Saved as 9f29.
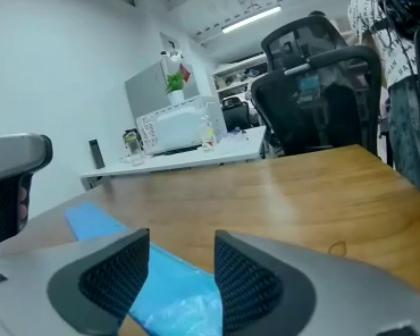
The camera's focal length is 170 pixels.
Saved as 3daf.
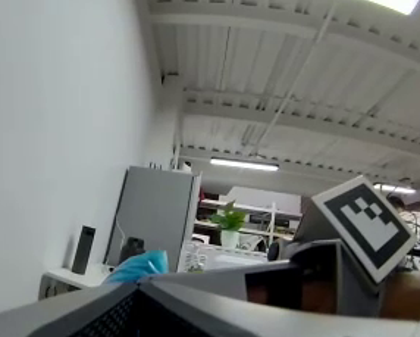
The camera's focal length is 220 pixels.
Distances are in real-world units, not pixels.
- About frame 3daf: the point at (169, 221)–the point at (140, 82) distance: 1.09 m
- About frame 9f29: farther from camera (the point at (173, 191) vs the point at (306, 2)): the point at (306, 2)
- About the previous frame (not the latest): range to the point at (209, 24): 2.92 m
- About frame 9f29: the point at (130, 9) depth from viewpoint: 1.45 m
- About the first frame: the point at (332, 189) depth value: 0.27 m
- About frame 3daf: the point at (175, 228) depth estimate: 1.44 m
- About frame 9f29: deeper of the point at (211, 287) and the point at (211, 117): the point at (211, 117)
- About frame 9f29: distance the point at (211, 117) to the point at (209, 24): 3.50 m
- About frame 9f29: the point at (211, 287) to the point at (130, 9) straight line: 2.66 m
